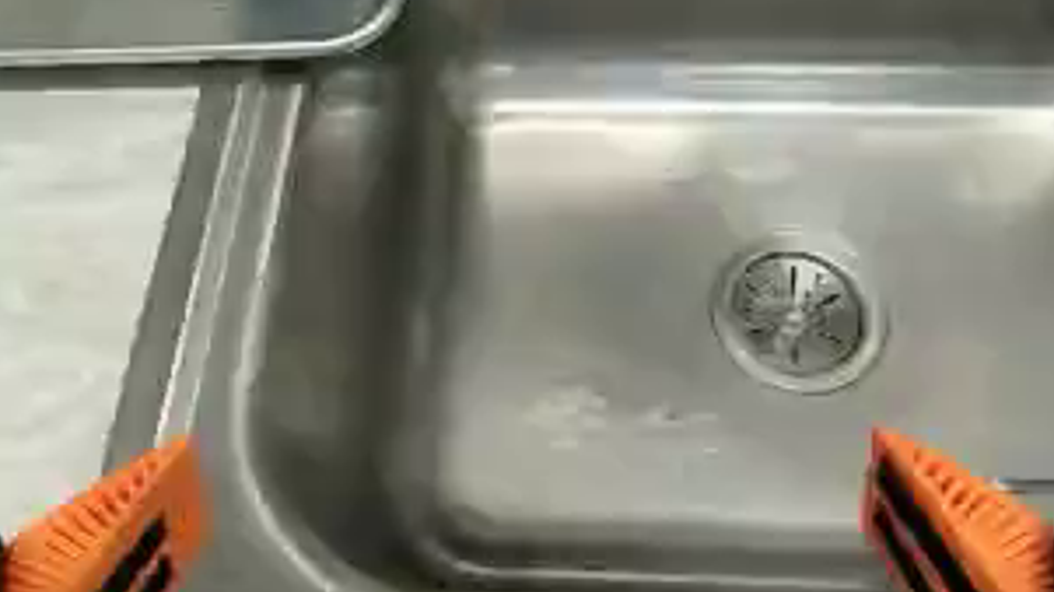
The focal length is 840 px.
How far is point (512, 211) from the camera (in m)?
0.563
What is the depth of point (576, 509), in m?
0.474
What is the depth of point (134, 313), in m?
0.321
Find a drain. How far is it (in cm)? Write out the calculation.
Position in the image: (793, 320)
Endpoints: (712, 318), (880, 318)
Size in pixels = 880 − 712 = 168 px
Physical size ≈ 10.5 cm
Distance = focal length × physical size ÷ size in pixels = 840 × 10.5 ÷ 168 = 52.5 cm
